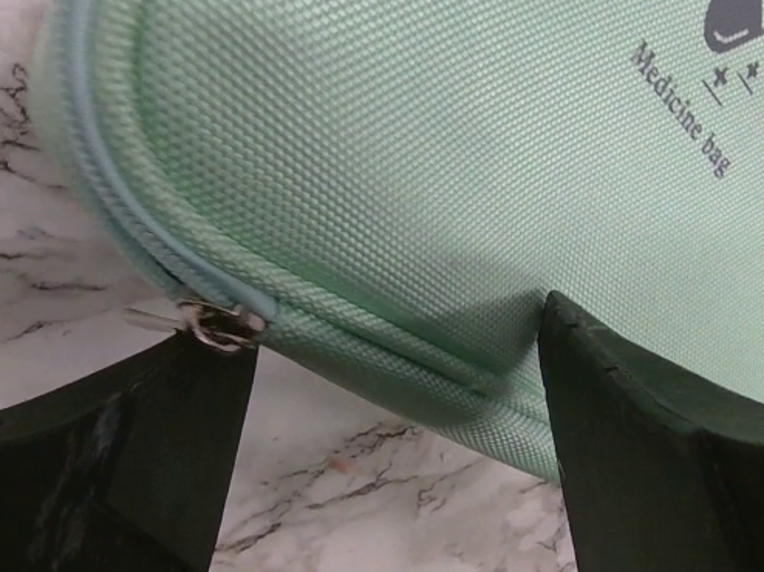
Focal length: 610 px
How far does the hand have to reach forward to get level with the capsule logo?
7.3 cm

Lateral shift needed to align the end effector with the capsule logo?
right: 10.1 cm

